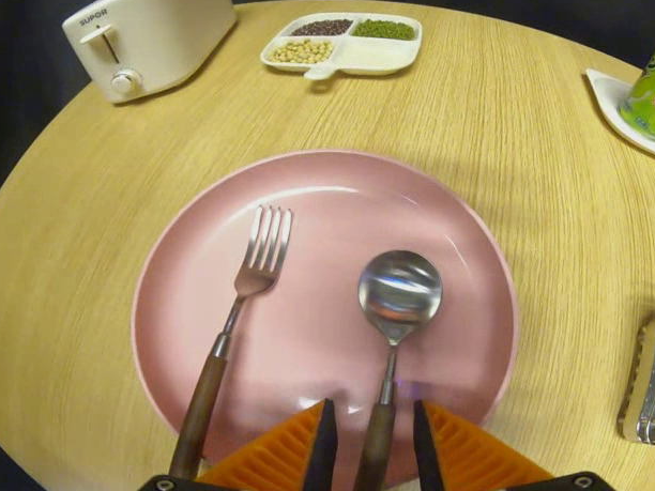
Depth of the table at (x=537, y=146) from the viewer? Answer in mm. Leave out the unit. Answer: 233
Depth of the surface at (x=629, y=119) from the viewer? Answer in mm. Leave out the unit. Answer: 227
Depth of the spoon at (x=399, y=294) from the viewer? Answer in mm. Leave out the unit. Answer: 167
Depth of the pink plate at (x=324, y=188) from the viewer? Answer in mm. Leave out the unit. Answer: 216
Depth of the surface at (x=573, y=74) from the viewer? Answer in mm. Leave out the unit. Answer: 284
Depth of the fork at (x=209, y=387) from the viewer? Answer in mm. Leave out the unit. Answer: 146
